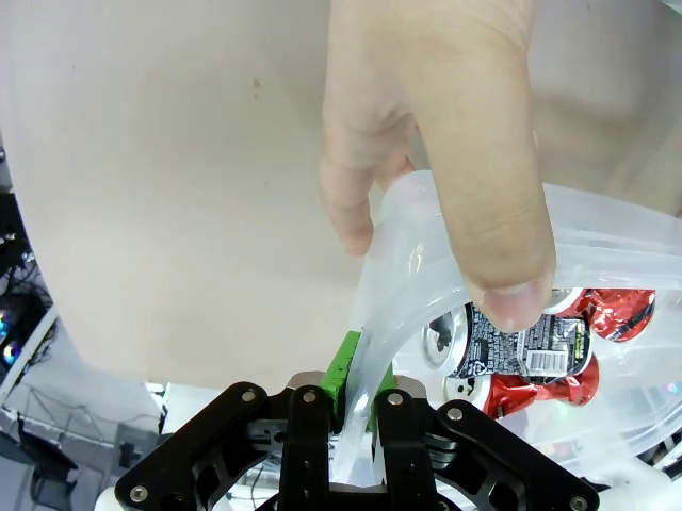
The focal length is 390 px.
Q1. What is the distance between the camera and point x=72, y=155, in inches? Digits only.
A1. 11.6

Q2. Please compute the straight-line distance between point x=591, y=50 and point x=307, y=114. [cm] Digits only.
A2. 26.6

